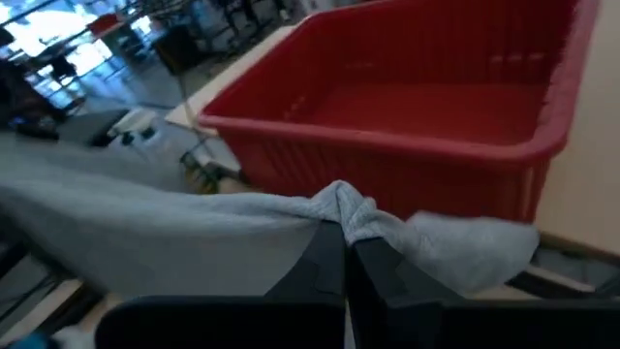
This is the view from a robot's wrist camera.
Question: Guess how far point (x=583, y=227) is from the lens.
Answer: approximately 420mm

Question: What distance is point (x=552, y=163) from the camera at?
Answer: approximately 508mm

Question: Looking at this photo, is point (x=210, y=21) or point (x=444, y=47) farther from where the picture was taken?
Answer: point (x=210, y=21)

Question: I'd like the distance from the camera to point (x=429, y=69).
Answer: approximately 711mm

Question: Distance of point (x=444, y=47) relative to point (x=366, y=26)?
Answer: approximately 180mm

